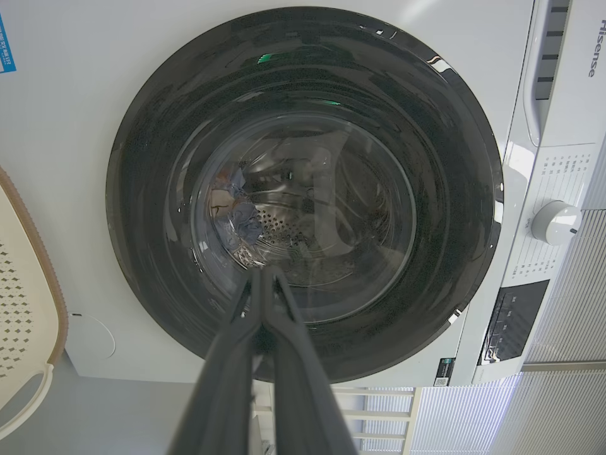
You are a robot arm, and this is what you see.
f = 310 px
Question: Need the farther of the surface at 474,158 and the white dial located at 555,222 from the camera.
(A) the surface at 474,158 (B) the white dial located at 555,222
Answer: B

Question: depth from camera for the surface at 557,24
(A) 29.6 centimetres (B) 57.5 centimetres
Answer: A

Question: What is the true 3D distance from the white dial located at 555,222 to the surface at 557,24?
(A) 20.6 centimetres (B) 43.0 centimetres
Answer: A

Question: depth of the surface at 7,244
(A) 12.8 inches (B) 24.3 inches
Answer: A

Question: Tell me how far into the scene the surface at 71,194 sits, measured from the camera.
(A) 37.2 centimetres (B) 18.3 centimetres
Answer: A

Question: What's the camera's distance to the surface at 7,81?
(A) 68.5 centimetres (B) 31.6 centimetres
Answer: B

